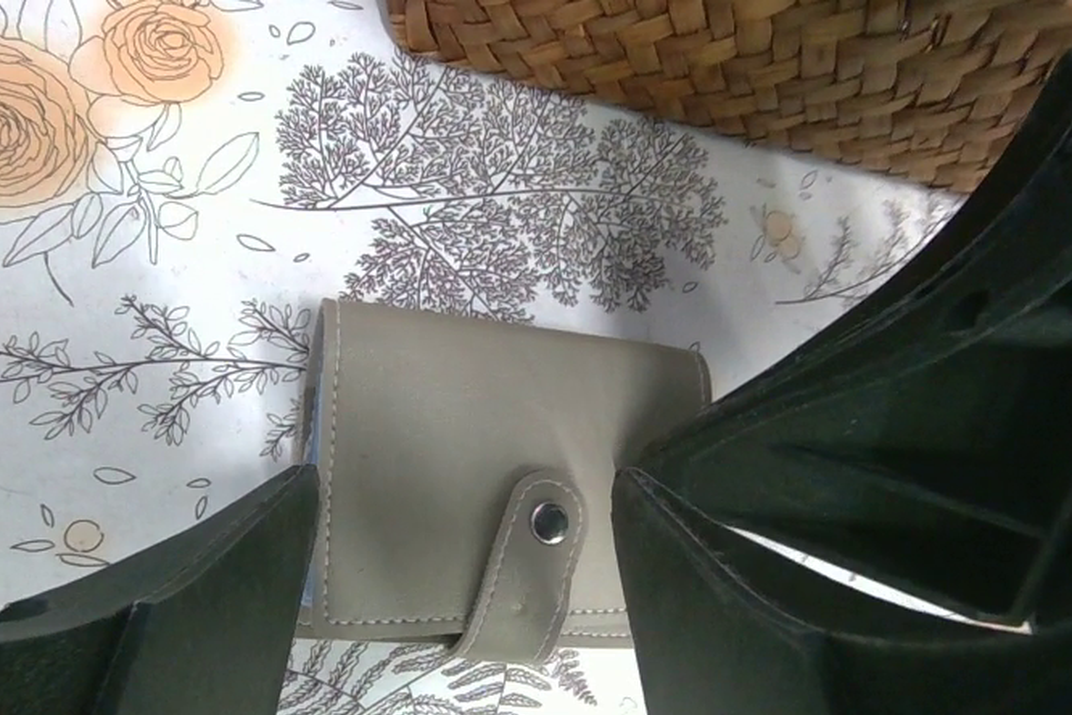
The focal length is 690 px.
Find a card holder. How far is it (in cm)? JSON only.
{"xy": [475, 417], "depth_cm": 16.0}
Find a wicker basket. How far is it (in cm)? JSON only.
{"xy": [887, 84], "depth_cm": 17.8}
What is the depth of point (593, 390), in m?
0.174
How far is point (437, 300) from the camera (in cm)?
18.0
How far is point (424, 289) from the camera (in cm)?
17.9
